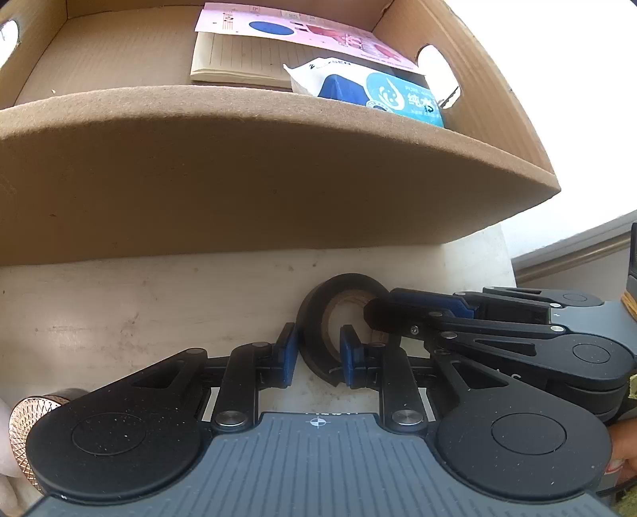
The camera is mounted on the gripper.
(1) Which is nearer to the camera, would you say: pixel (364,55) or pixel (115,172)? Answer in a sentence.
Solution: Pixel (115,172) is nearer.
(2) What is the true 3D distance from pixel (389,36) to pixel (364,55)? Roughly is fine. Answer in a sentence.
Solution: I get 10 cm.
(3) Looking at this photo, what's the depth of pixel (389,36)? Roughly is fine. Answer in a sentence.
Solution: Its depth is about 24 cm.
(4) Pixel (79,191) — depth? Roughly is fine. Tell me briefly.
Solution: Close to 7 cm.
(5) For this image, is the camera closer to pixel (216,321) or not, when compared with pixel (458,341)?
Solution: No.
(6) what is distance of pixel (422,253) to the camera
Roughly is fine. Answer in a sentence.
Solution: That's 23 cm.
